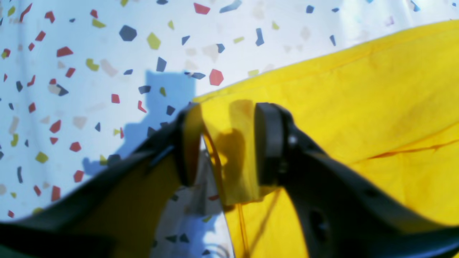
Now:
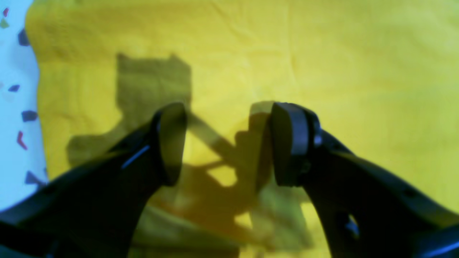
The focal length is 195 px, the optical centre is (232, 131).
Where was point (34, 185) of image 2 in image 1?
hidden
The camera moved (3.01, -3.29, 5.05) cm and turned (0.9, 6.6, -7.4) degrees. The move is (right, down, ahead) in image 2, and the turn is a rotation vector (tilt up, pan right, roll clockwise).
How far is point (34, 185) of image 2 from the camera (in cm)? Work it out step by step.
In image 1: hidden, so can't triangulate
Depth by eye ≈ 10.8 cm
